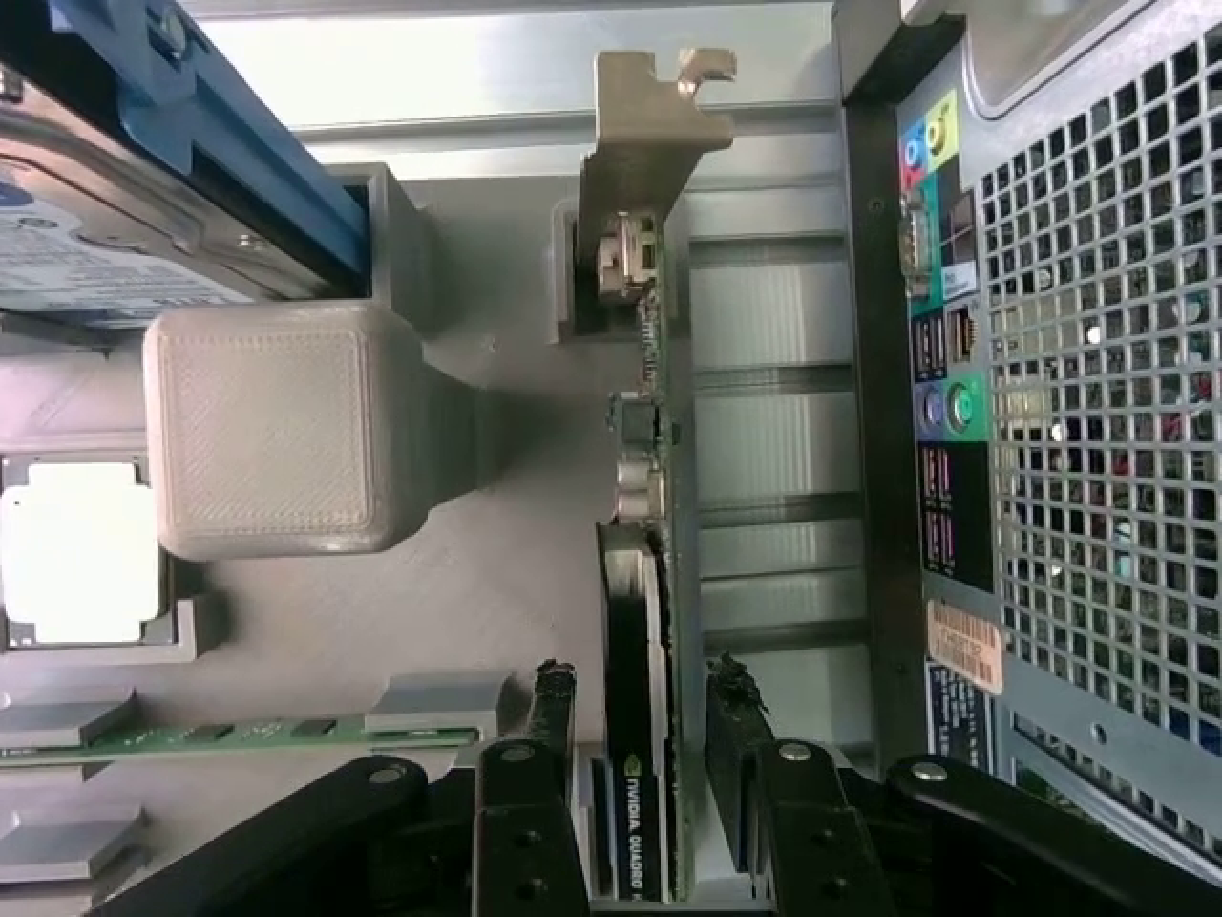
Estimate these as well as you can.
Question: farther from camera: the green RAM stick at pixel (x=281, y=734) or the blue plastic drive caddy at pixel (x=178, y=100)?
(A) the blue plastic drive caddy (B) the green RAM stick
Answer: (B) the green RAM stick

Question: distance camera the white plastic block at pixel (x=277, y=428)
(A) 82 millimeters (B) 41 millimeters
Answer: (A) 82 millimeters

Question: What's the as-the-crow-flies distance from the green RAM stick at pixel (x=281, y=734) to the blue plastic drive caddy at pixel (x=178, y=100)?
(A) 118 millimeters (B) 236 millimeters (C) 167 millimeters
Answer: (C) 167 millimeters

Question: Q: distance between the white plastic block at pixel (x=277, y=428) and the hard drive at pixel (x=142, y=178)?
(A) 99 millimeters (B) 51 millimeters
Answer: (B) 51 millimeters

